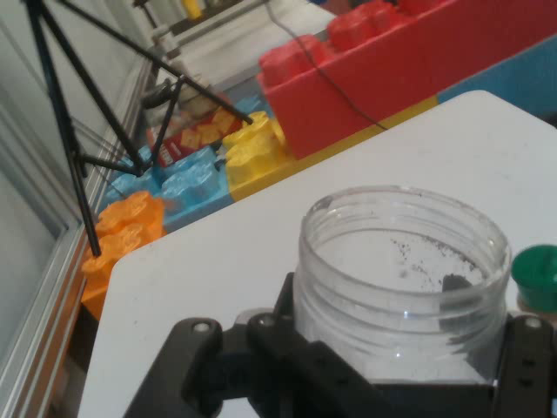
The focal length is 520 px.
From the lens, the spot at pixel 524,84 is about 1010 mm away.
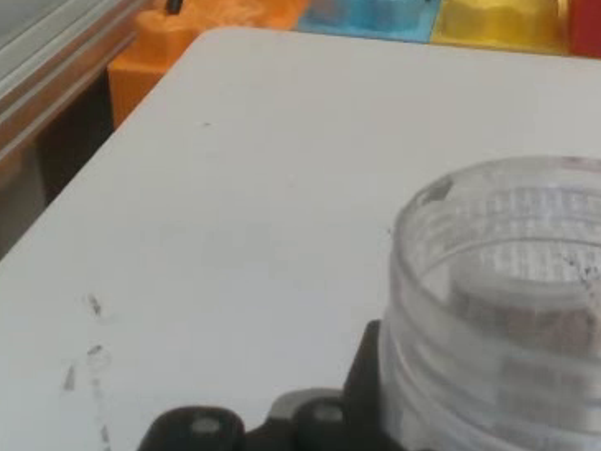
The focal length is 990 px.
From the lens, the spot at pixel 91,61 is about 920 mm away.
